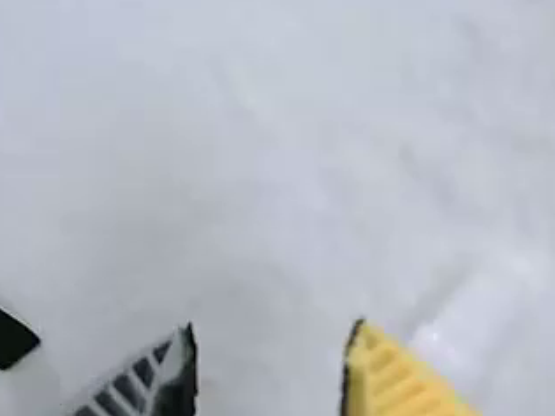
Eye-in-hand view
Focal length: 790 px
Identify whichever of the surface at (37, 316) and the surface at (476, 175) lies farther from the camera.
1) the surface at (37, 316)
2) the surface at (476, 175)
1)

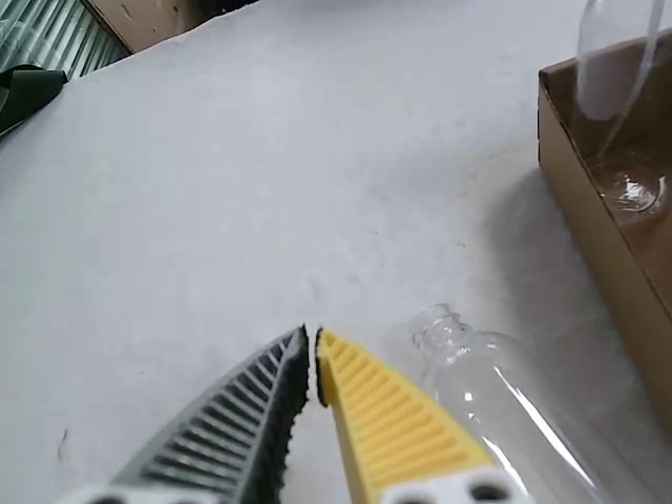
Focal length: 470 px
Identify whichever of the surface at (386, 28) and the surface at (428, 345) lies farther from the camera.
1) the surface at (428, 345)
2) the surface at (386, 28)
2)

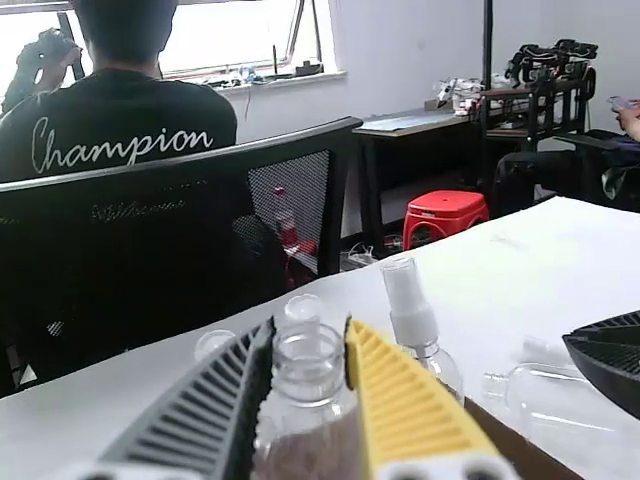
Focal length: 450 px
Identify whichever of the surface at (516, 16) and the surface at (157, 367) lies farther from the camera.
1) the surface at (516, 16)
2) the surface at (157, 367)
1)

